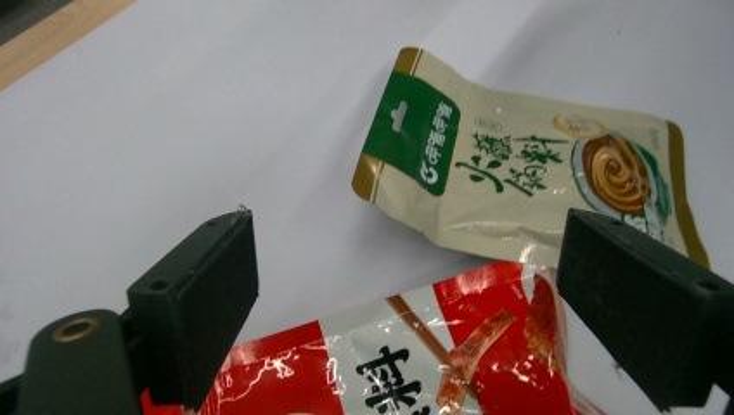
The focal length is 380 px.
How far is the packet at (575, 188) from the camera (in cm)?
19.7
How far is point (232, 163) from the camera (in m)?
0.237
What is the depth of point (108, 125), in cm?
25.8
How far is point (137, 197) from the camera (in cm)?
23.0
